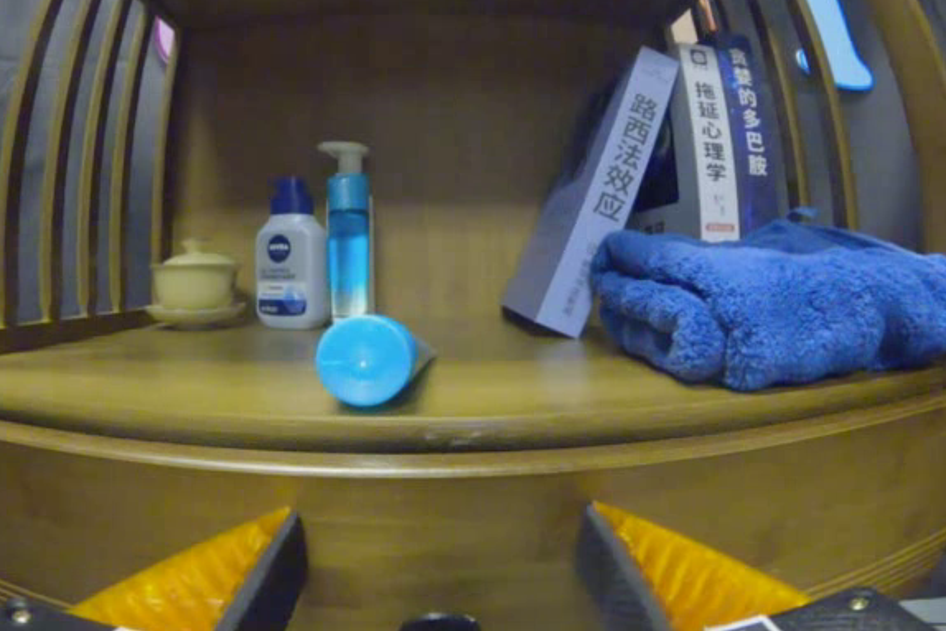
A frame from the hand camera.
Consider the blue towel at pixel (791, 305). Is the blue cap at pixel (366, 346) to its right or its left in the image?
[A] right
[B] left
B
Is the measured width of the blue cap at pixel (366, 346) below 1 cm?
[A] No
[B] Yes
A
